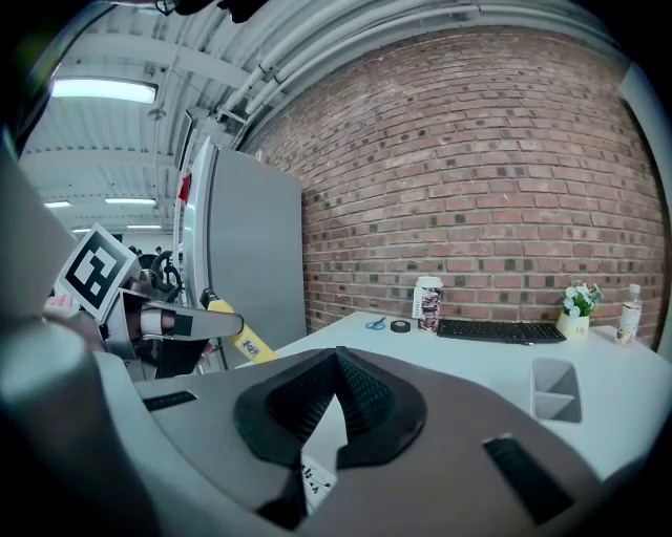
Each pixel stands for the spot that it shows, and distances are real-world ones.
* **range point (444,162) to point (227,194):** 869 mm
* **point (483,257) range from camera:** 447 mm
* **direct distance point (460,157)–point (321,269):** 837 mm
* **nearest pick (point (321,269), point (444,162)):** point (444,162)
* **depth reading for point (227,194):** 520 mm
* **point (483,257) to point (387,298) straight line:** 412 mm
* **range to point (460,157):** 446 mm
